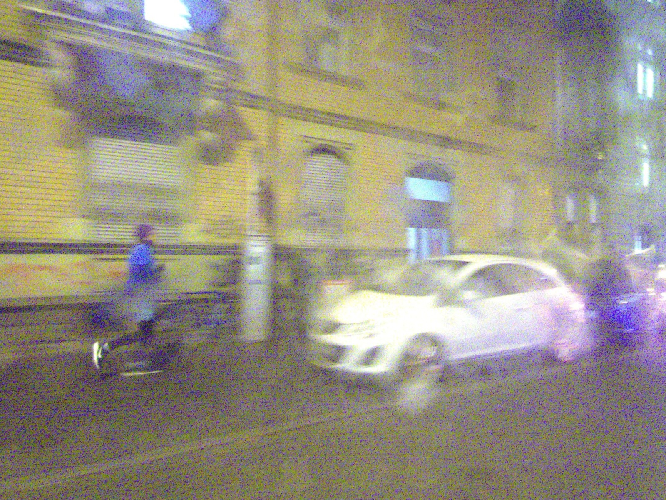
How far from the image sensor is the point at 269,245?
7585 mm

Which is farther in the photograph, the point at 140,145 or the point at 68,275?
the point at 140,145

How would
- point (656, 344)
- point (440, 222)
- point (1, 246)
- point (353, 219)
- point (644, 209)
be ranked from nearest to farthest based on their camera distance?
point (1, 246)
point (656, 344)
point (353, 219)
point (440, 222)
point (644, 209)

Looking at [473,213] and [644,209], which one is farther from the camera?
[644,209]

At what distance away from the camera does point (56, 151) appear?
6234 millimetres

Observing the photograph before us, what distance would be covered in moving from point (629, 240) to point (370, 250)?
10.7m

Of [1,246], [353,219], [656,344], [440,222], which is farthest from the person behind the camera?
[440,222]

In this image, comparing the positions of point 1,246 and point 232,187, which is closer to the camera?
point 1,246

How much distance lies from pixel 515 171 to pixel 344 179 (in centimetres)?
543

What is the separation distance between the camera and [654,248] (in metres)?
14.9

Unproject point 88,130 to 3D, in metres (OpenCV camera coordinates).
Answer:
(-3.75, -1.76, 6.57)

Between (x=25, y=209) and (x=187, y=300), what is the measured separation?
2.51 metres

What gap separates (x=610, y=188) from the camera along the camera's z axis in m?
13.2

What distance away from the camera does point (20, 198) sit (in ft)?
19.9

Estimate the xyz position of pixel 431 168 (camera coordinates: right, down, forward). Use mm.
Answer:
(2430, -1916, 9930)

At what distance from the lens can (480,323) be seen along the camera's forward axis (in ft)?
15.6

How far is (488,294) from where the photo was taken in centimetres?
488

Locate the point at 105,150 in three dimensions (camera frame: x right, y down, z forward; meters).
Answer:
(-3.58, -1.51, 6.75)

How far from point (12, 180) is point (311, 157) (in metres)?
4.80

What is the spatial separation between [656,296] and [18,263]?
1018 cm

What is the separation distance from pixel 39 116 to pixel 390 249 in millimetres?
6418

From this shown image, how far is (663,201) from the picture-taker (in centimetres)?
1484

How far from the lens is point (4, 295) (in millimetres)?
5973
